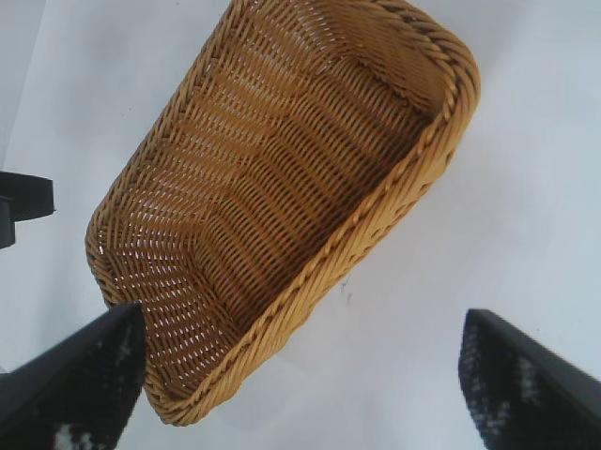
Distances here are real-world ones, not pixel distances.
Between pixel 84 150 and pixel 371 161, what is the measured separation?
0.35 metres

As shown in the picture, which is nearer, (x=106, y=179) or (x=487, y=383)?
(x=487, y=383)

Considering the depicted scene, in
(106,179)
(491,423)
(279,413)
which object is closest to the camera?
(491,423)

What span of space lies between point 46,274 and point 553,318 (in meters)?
0.49

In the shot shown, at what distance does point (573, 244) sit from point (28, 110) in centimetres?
62.6

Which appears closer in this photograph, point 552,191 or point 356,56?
point 552,191

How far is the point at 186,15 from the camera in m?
0.47

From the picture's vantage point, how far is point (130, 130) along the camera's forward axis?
1.605 ft

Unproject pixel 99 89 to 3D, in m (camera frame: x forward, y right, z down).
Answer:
(0.535, -0.225, -0.137)

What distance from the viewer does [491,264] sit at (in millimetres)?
278

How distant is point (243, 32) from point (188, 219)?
0.507ft

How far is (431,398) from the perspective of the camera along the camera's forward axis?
283mm

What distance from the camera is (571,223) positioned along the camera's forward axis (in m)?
0.26

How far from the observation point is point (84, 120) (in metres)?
0.54

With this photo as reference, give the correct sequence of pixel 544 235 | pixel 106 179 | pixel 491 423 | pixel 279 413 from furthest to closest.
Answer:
pixel 106 179, pixel 279 413, pixel 544 235, pixel 491 423

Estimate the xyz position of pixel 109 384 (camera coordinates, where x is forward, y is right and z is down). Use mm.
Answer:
(100, -40, 35)

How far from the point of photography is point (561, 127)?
0.27 m

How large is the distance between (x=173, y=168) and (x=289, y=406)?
19.0 centimetres

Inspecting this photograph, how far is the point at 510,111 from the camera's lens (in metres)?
0.29

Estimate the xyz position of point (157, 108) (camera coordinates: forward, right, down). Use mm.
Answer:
(473, -143, -103)

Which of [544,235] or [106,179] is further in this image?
[106,179]

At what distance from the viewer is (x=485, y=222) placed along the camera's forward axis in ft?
0.93

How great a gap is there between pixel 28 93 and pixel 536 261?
0.63m
